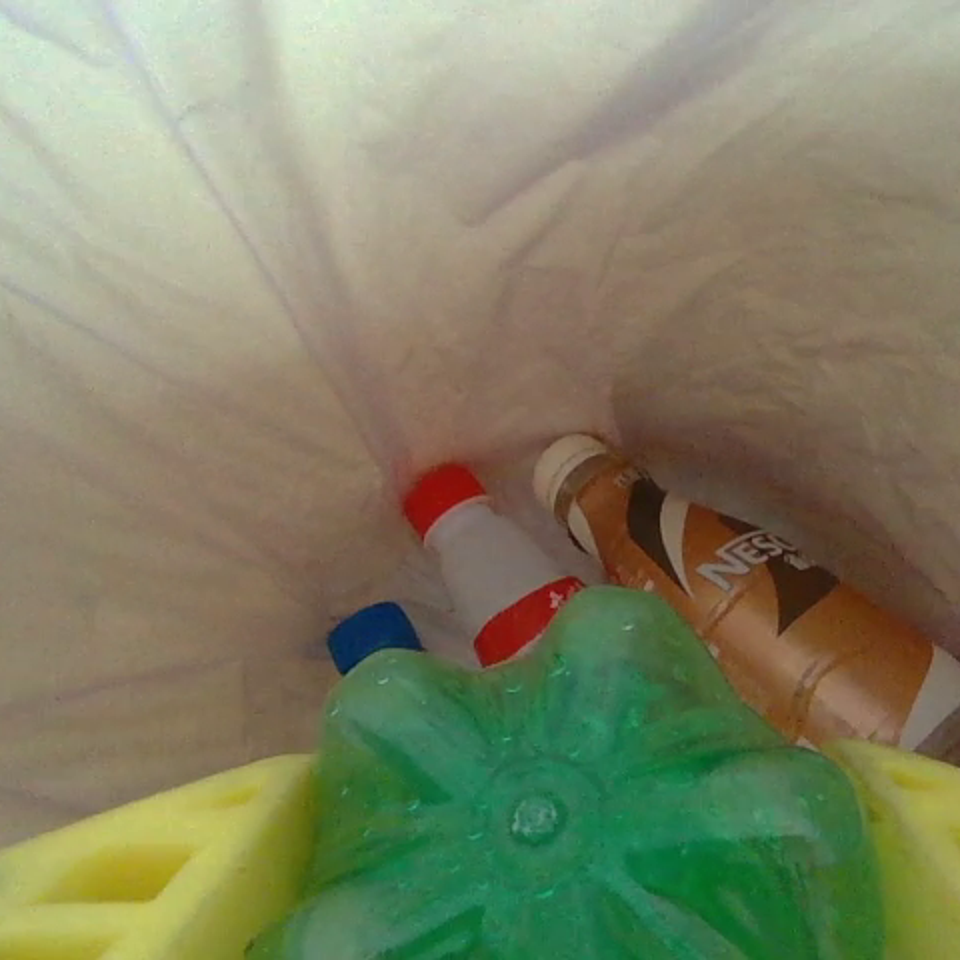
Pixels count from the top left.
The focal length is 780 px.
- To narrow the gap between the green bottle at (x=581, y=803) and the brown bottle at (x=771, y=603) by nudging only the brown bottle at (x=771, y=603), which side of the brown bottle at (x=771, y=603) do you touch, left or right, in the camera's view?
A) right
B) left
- A)
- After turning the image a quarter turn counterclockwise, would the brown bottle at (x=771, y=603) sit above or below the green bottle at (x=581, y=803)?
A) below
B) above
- B)
